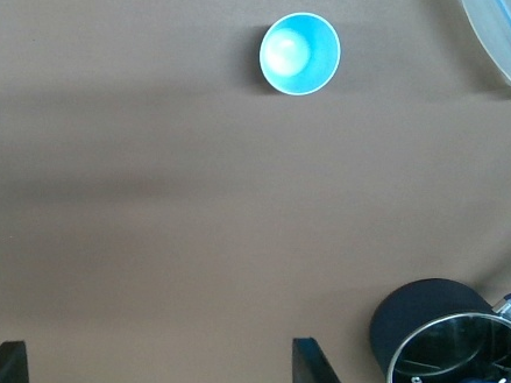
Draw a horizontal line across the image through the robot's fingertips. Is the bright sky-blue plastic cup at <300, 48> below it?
No.

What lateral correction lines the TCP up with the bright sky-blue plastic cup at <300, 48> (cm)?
Should be 13 cm to the right.

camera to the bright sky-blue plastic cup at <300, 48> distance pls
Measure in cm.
Its depth is about 50 cm.

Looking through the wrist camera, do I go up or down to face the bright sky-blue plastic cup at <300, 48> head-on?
The gripper should go up.

